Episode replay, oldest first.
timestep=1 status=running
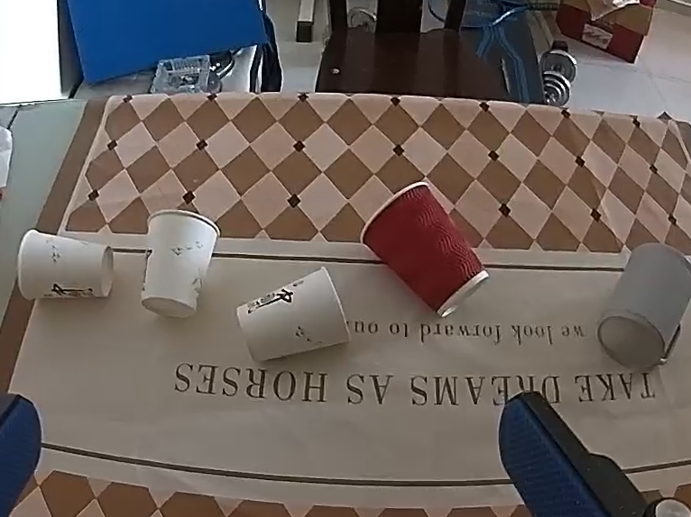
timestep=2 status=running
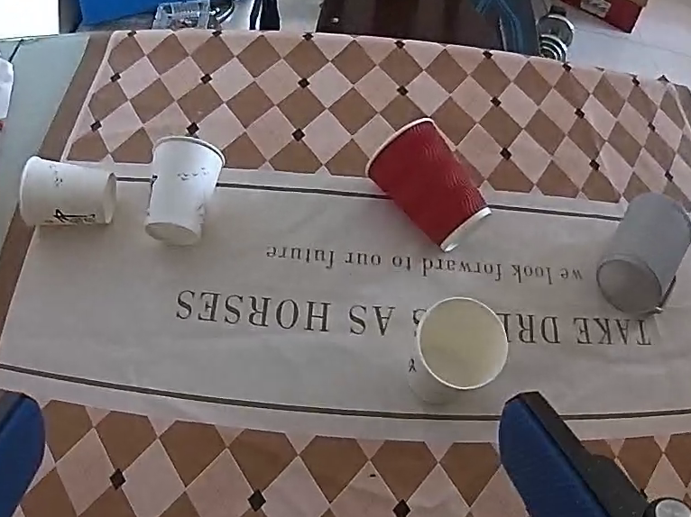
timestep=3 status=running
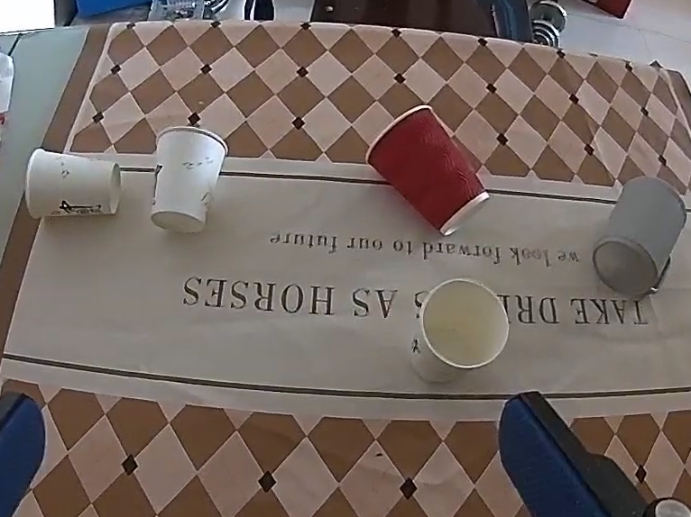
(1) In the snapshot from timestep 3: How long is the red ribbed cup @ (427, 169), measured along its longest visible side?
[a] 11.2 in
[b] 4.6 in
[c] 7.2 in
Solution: b
